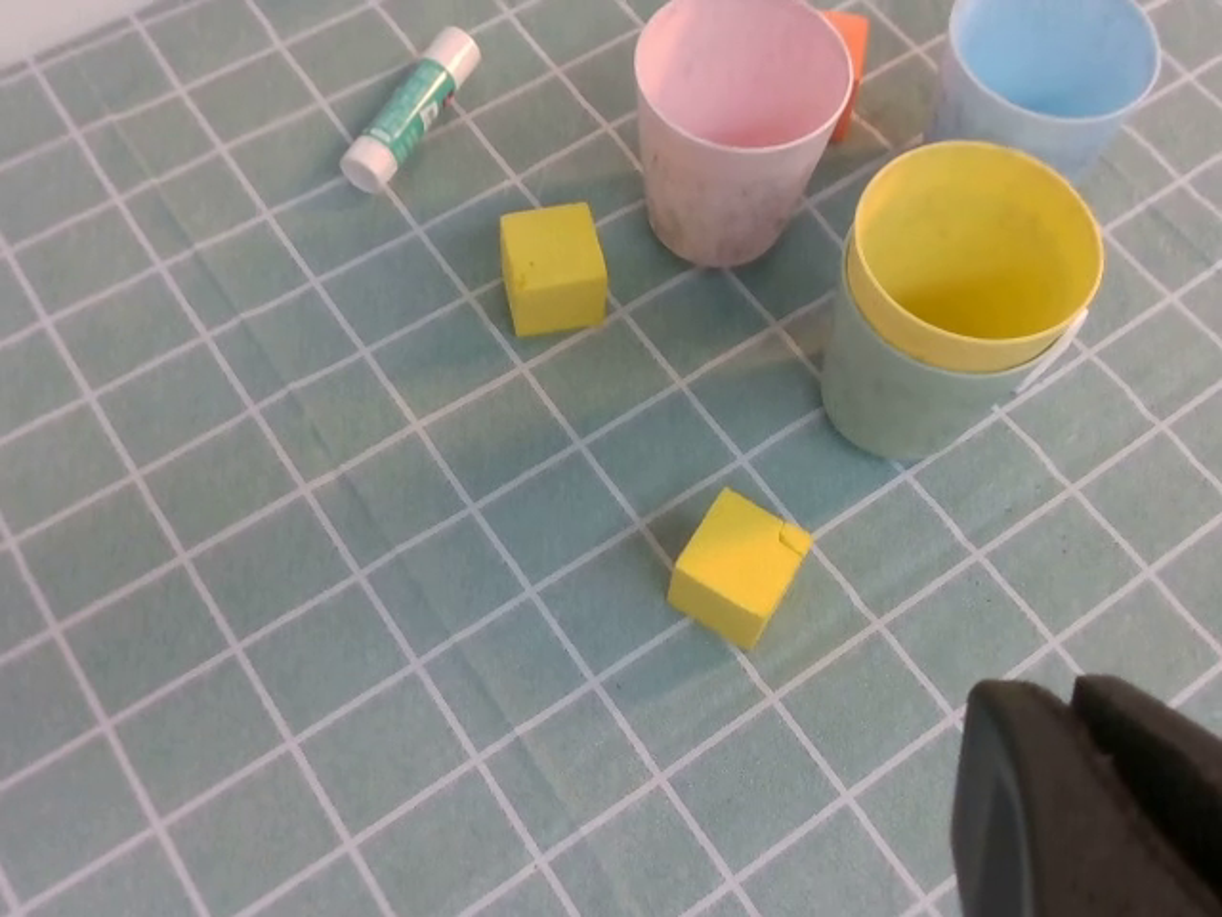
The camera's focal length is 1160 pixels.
With pixel rows counted downward from the top edge, which has the smaller row number, the green cup at column 907, row 392 or the pink cup at column 743, row 119? the pink cup
From the camera's view, which side of the pink cup at column 743, row 119 should you push, left or right, to slide it toward the light blue cup at column 1051, row 65? left
Should the operator aim the camera further right or left to frame the yellow cup at column 974, row 251 in the middle? right
If the pink cup at column 743, row 119 rolls and bumps the light blue cup at column 1051, row 65, does the light blue cup at column 1051, row 65 get pushed left or right as the camera sees it? right
Using the usual image convention with the origin at the top-left corner, which has a greater row index: the green cup at column 907, row 392 or the yellow cup at column 974, row 251? the green cup
